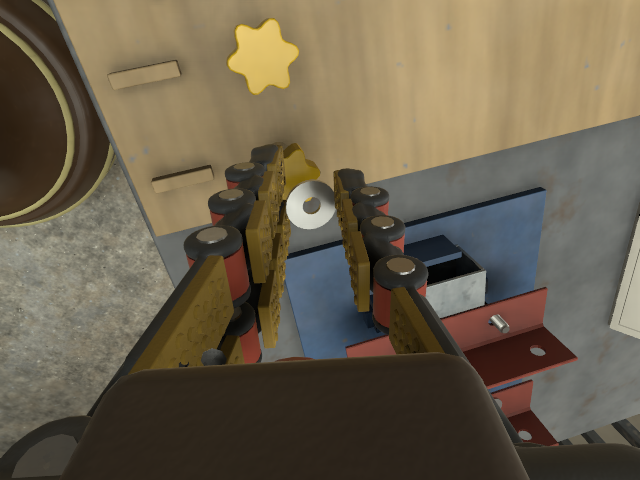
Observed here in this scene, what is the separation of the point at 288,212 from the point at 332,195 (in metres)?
0.02

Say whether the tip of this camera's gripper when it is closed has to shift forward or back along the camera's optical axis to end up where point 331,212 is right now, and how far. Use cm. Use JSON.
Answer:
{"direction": "forward", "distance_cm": 2.0}

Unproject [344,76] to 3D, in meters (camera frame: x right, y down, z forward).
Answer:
(0.015, -0.098, 0.240)

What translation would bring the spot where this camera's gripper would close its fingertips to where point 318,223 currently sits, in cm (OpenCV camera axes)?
(0.3, 0.6, 2.1)

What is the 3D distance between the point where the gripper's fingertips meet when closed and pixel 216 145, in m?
0.10

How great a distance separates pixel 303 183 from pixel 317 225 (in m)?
0.02

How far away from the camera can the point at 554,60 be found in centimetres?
26.5

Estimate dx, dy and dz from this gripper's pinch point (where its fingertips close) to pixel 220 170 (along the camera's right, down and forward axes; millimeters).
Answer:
(-58, -30, 82)

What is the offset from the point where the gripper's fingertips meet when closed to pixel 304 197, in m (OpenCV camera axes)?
(-0.003, -0.006, 0.013)

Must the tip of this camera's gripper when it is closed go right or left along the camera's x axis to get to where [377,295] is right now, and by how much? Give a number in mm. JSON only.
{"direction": "right", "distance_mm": 20}

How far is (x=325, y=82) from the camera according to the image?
23.9 centimetres

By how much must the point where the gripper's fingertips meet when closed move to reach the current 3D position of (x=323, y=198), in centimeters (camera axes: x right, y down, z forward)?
(0.5, -0.6, 1.6)

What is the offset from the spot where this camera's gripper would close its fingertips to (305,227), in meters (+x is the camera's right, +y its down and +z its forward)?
(-0.003, 0.007, 0.020)

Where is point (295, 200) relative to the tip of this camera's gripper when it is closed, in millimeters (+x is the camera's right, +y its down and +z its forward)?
(-7, -4, 12)

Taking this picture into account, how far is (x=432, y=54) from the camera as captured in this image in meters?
0.25

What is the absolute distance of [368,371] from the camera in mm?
32

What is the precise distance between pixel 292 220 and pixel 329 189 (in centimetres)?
2.2

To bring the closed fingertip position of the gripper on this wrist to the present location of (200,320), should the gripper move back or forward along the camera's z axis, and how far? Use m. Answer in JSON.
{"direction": "back", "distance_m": 0.083}

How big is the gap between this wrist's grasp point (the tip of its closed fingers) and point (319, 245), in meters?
0.14

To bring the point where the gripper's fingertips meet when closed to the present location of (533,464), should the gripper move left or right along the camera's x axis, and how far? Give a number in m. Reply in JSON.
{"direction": "right", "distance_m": 0.029}
